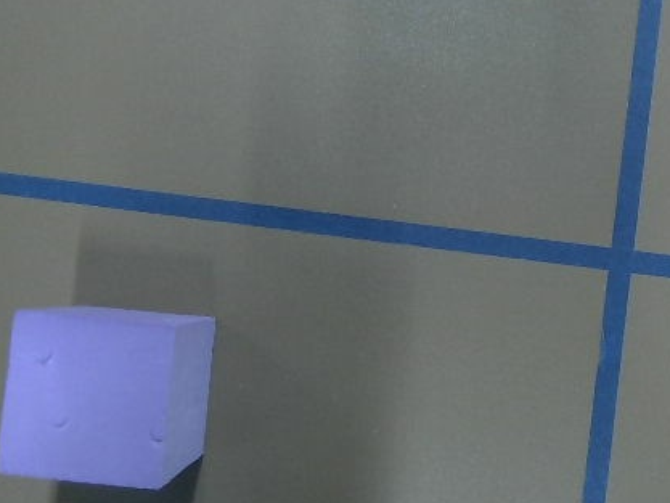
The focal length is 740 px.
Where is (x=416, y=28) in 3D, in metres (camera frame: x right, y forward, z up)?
(0.038, 0.337, 0.103)

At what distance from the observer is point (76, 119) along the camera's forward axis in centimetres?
34.9

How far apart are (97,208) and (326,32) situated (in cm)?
13.3

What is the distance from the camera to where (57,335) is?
0.283 metres

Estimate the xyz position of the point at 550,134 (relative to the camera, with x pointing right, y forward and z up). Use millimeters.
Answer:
(97, 329, 53)

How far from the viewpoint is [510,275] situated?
1.077 feet

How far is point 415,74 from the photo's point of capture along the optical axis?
1.102 feet

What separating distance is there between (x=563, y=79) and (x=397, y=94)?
0.247 feet

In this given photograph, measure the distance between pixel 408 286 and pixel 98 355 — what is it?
13.3 centimetres

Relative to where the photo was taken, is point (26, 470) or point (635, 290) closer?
point (26, 470)

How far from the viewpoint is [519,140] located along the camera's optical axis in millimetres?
330

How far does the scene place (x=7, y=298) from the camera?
0.349 meters

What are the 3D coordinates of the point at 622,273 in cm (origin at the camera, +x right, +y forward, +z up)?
(12.8, 32.4, -1.0)

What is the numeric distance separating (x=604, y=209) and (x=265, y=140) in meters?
0.157

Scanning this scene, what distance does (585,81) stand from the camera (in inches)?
12.93

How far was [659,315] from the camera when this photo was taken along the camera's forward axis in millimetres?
321

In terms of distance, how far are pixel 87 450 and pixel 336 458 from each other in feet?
0.351

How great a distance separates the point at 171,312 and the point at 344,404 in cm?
8.9

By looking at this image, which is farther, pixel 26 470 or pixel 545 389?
pixel 545 389

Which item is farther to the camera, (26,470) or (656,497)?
(656,497)

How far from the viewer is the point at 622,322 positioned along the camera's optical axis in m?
0.323
